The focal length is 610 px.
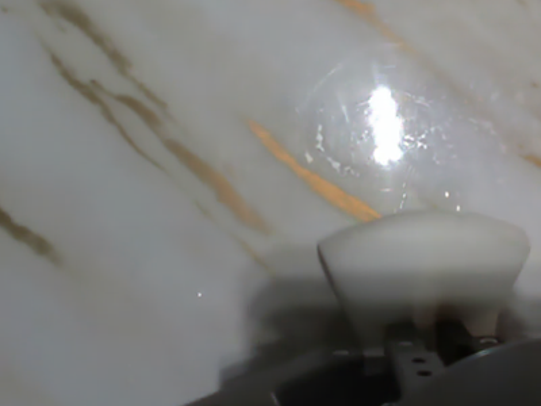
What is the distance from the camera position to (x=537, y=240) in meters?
0.21

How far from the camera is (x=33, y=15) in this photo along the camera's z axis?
0.768ft

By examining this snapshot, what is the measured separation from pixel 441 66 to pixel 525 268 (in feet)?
0.26

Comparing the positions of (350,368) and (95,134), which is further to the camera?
(95,134)

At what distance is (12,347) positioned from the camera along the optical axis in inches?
9.18

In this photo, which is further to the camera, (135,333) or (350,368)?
(135,333)

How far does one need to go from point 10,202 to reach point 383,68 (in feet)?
0.48

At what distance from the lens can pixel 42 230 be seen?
23.3cm

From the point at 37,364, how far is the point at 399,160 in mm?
151

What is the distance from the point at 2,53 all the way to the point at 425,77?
156mm

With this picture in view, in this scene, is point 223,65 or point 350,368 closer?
point 350,368

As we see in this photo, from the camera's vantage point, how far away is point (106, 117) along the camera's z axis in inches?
9.10

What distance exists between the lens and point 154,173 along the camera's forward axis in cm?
22.9

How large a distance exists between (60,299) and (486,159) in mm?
164

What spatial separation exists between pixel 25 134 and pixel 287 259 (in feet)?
0.35

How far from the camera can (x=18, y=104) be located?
0.768ft

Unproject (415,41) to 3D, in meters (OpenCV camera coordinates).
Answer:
(0.053, -0.059, 0.220)

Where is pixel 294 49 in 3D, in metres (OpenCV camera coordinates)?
(0.009, -0.057, 0.224)

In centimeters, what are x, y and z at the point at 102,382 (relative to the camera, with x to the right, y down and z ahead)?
(-6.1, 6.5, 23.0)

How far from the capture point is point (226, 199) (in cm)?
22.6

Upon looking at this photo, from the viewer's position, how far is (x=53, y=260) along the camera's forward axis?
0.23 metres
